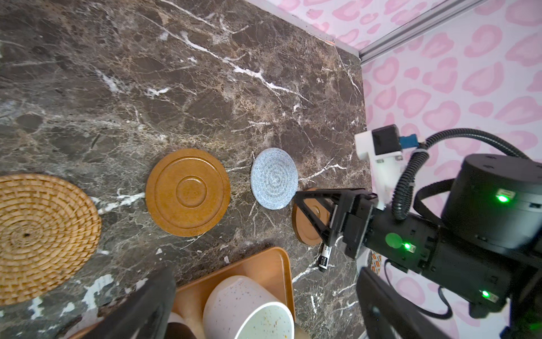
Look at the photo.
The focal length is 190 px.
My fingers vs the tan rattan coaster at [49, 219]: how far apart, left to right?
20.6 centimetres left
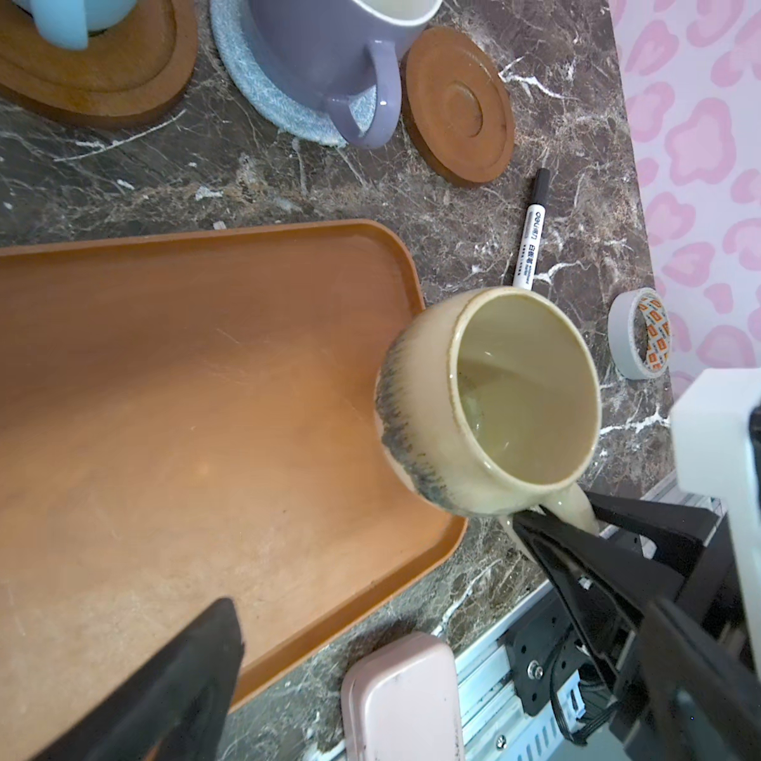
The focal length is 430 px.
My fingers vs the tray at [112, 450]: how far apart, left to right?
15.2 centimetres left
